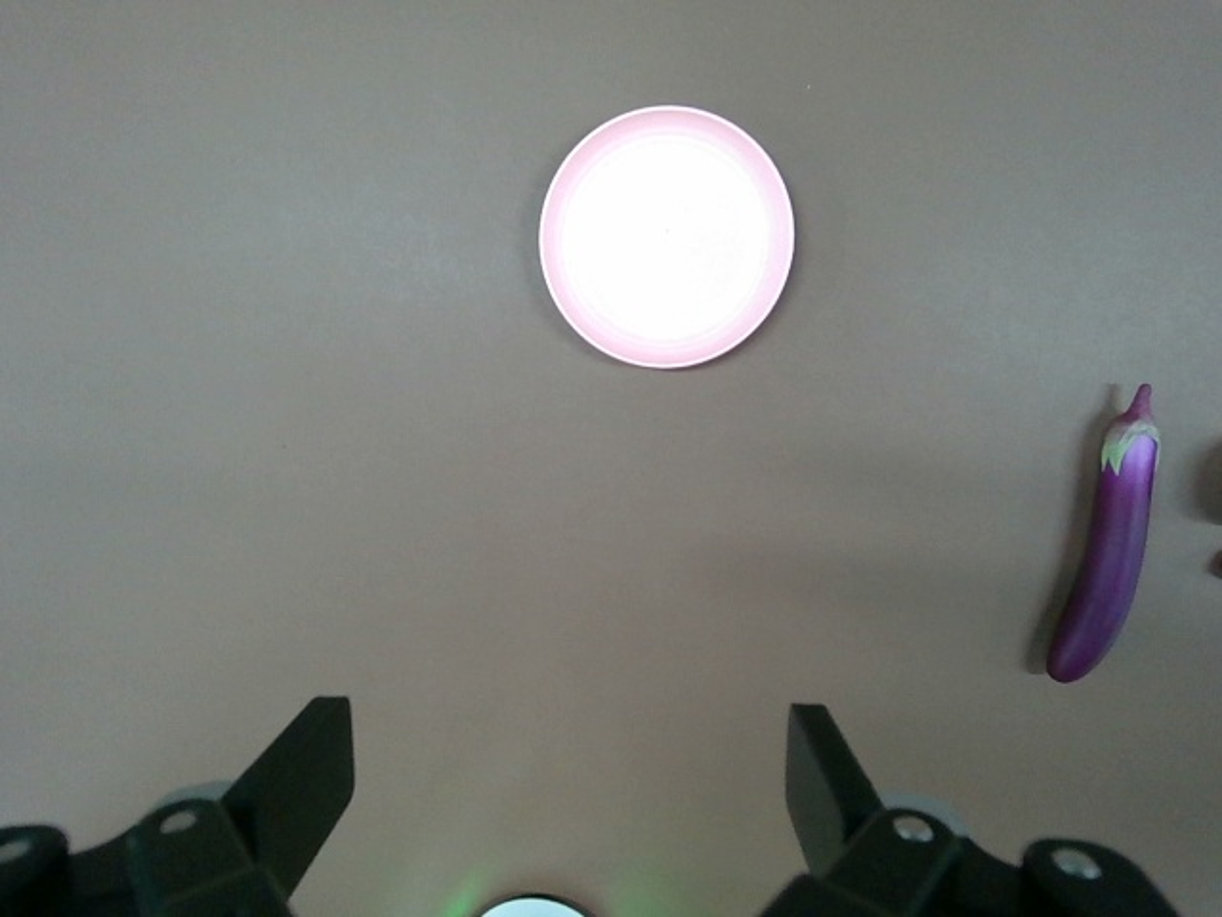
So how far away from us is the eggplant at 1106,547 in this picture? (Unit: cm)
59.0 cm
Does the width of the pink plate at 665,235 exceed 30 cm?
No
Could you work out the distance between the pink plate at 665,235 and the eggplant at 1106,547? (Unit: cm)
43.3 cm
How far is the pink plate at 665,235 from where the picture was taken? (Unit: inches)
23.2 in
